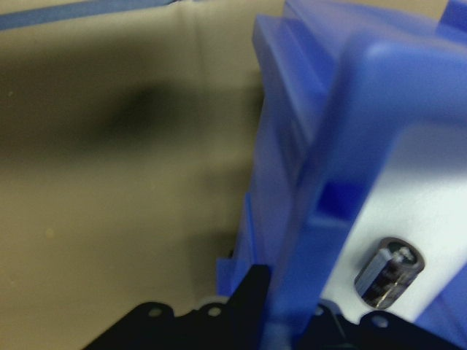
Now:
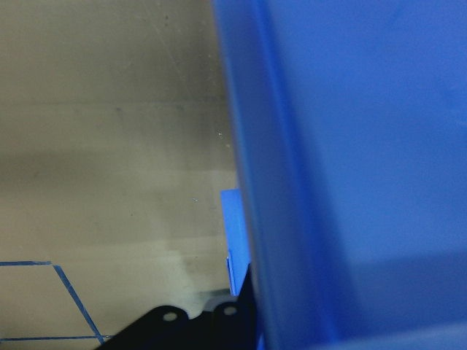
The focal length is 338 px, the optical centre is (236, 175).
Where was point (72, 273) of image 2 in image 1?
out of view
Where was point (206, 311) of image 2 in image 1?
on the gripper
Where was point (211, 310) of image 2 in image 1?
on the gripper
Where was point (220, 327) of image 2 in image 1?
on the gripper
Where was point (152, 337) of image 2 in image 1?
on the gripper
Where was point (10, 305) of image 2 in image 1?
out of view
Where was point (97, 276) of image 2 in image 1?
out of view
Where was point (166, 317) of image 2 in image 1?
on the gripper
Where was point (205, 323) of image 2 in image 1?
on the gripper
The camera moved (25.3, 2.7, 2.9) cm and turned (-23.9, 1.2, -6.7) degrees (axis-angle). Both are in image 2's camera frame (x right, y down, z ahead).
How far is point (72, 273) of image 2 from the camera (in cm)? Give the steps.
In image 1: out of view, so can't triangulate
Depth ≈ 47.4 cm
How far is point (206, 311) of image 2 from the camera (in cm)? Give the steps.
In image 1: it moves with the camera, so can't triangulate
Depth ≈ 11.3 cm
